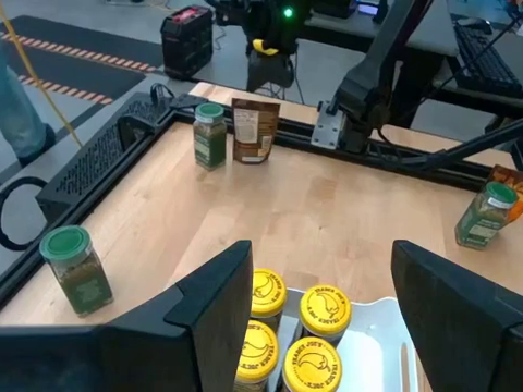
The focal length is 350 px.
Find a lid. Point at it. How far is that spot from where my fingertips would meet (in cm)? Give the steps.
Where the fingertips would meet: at (321, 261), depth ≈ 11.0 cm
Lid: at (313, 370), depth ≈ 28.6 cm
Forward = object depth − fingertip depth = 28.6 − 11.0 = 17.6 cm
Right of the fingertips ≈ 1.0 cm
Down from the fingertips ≈ 12.0 cm
Total distance = √(forward² + right² + down²) = √(17.6² + 1.0² + 12.0²) = 21.3 cm
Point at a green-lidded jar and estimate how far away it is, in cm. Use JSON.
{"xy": [65, 249], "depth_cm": 34.4}
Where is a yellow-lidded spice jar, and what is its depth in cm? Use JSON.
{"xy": [259, 347], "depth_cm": 29.3}
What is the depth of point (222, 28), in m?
3.277
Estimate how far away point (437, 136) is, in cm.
79.4
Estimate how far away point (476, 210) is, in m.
0.531
